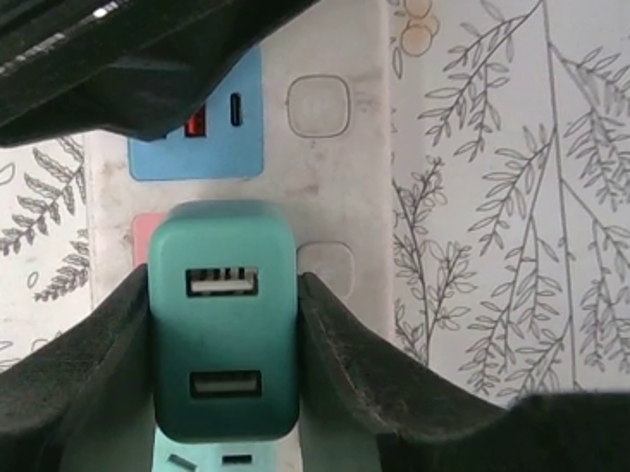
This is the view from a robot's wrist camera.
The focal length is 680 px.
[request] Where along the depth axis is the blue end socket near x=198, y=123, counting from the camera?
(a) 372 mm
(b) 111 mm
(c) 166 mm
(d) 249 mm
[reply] c
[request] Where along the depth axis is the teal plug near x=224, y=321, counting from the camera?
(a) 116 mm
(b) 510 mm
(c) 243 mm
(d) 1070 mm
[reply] a
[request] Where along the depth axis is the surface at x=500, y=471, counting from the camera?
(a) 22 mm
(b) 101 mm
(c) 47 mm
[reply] c
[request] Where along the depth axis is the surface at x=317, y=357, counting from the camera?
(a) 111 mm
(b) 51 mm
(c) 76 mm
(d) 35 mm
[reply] a
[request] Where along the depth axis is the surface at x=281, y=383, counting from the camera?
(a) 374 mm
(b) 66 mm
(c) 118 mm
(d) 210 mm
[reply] c
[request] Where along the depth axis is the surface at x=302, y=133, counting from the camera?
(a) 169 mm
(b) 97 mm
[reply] a
